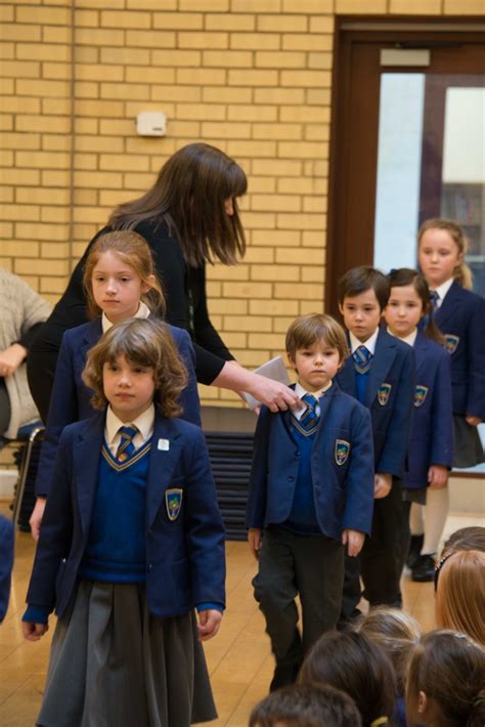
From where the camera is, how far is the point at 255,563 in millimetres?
9694

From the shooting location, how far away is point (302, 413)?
6567 mm

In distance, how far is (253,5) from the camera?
35.8 feet

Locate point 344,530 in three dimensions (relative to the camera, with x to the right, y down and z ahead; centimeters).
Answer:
(36, 59, 653)

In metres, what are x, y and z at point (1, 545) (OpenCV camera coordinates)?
(-0.59, 0.45, 4.55)

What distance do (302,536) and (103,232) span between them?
51.3 inches

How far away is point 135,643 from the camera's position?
5.17 m

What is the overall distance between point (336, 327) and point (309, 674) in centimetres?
273

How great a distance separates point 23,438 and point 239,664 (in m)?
2.54

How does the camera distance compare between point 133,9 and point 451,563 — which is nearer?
point 451,563

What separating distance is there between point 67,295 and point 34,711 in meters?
1.47

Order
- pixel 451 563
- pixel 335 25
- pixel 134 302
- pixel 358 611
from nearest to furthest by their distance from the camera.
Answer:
pixel 451 563 → pixel 134 302 → pixel 358 611 → pixel 335 25

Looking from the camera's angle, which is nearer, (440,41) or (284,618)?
(284,618)

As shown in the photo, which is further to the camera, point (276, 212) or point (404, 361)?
point (276, 212)

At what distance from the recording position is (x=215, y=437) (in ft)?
33.9

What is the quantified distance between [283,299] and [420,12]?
1861 mm

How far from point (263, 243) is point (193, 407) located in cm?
542

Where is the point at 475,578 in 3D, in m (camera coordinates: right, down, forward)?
(0.59, 0.54, 4.69)

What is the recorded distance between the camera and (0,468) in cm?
1135

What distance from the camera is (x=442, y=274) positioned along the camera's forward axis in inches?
378

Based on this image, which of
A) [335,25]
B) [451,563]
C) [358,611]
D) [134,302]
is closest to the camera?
[451,563]

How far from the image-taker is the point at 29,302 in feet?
31.5

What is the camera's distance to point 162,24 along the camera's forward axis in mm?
10959
